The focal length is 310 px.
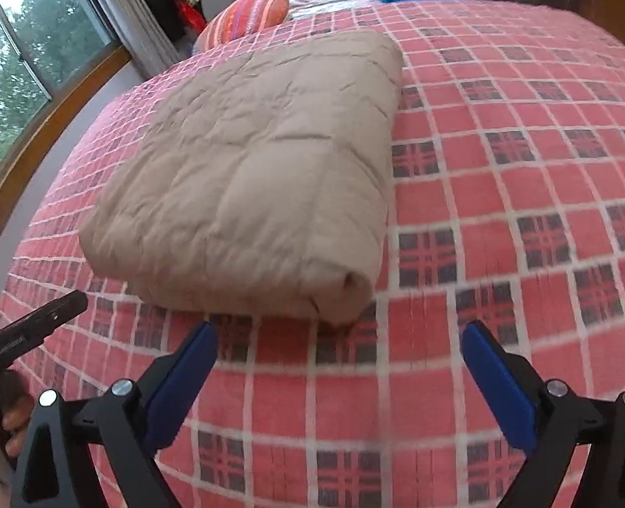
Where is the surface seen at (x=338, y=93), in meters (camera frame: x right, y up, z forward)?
(0.014, 0.095, 0.164)

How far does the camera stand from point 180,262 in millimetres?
137

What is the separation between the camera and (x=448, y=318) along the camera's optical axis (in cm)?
16.0

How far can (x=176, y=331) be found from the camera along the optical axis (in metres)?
0.216

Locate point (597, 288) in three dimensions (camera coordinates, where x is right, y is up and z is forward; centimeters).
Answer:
(17.9, -2.5, 12.9)

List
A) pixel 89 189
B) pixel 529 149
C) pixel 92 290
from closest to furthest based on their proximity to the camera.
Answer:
pixel 529 149 → pixel 92 290 → pixel 89 189

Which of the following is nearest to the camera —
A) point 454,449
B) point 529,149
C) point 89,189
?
point 454,449

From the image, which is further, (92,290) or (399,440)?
(92,290)

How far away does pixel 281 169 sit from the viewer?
13.9 centimetres

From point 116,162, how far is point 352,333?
50.4 centimetres

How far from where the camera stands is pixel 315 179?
0.132 metres

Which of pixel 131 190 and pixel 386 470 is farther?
pixel 131 190

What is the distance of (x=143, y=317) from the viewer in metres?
0.234

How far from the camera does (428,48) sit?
0.310m

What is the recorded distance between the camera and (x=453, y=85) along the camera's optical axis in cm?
25.6

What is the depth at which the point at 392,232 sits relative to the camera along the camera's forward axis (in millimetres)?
200

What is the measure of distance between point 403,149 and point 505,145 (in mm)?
88

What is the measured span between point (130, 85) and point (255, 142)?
2019 millimetres

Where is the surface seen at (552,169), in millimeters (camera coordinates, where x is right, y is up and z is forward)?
(187, 65, 177)

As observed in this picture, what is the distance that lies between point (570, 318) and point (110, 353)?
362mm

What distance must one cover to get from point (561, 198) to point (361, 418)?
20.3 cm

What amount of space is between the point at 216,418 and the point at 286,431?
0.051 meters

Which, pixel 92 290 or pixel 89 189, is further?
pixel 89 189
